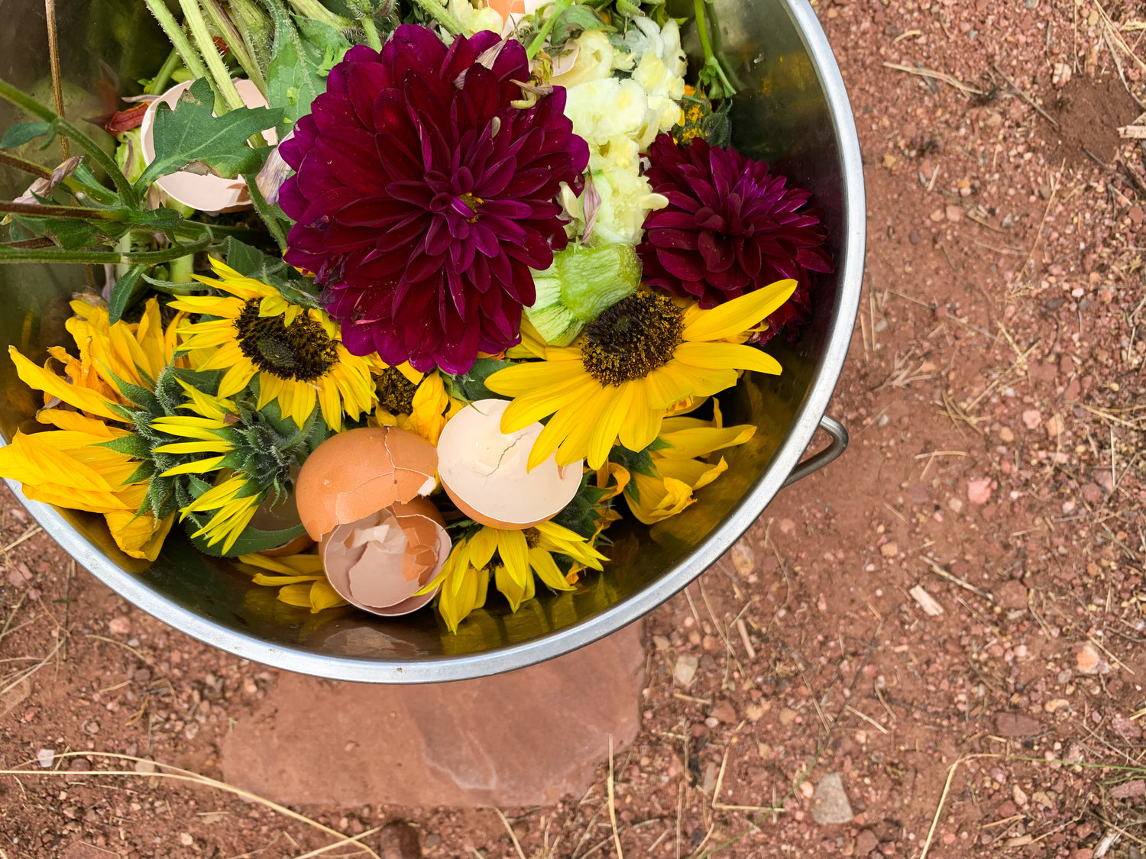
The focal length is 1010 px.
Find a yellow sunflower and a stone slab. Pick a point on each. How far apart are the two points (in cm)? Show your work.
Yellow sunflower: at (632, 372), depth ≈ 31.6 cm
Stone slab: at (444, 734), depth ≈ 50.9 cm
Gap across the image ≈ 19.1 cm
Depth gap = 50.9 − 31.6 = 19.3 cm
Distance = √(gap across the image² + depth gap²) = √(19.1² + 19.3²) = 27.2 cm
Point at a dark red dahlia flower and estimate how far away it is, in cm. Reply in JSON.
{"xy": [428, 197], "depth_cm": 26.9}
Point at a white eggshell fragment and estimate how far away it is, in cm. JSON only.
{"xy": [501, 469], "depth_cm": 32.4}
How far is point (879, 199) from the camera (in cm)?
52.4
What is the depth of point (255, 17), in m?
0.298
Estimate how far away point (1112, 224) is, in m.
0.533
